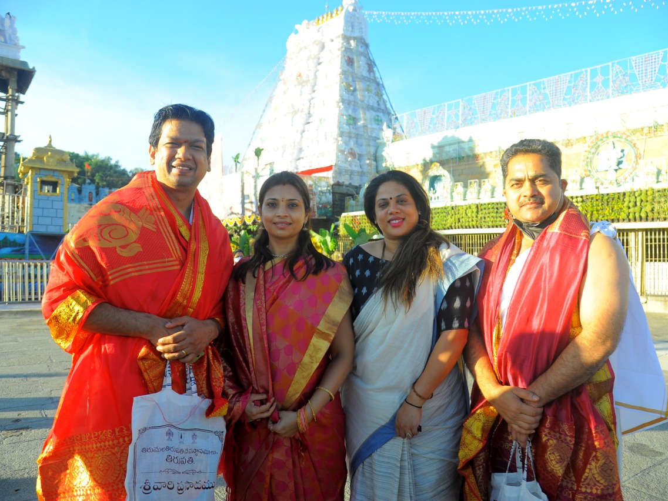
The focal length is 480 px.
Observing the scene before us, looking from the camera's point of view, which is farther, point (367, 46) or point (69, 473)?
point (367, 46)

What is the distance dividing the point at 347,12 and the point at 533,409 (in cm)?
2499

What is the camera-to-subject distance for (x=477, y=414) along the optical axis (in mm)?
1823

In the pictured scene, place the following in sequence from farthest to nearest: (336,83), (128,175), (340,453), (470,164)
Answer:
(128,175), (336,83), (470,164), (340,453)

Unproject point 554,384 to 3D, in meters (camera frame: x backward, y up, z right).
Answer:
(-1.63, -0.46, 0.76)

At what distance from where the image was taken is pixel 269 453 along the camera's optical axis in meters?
1.85

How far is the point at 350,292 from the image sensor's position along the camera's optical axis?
2.01 meters

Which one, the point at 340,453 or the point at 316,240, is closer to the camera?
the point at 340,453

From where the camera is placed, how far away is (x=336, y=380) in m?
1.91

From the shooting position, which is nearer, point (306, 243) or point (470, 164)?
point (306, 243)

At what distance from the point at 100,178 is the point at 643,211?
3738cm

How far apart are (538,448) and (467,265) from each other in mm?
704

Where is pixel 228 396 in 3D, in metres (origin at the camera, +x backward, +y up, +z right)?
(-1.85, -0.56, -0.41)

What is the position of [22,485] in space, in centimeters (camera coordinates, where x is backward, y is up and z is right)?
(-237, -115, -152)

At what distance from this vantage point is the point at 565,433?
161cm

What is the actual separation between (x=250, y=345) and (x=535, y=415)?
108 centimetres

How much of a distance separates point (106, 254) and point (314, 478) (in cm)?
117

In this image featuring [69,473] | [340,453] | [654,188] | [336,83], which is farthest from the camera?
[336,83]

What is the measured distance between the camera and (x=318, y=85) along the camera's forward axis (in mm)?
23546

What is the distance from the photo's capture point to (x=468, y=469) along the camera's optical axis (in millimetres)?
1806

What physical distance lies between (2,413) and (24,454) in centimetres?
94

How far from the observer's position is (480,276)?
1948mm

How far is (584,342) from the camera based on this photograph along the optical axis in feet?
5.27
